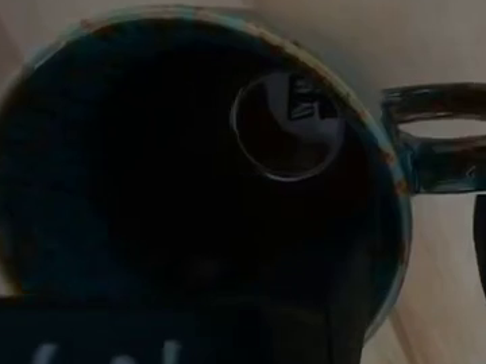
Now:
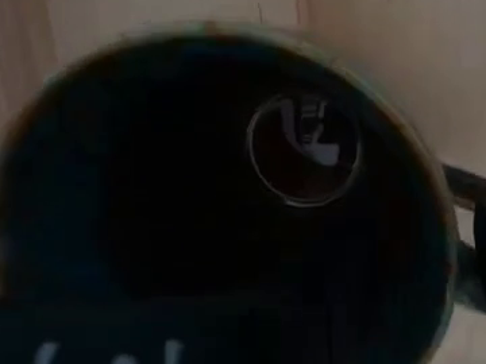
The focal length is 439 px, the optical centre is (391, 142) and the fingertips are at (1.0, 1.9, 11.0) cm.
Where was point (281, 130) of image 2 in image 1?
[267, 107]
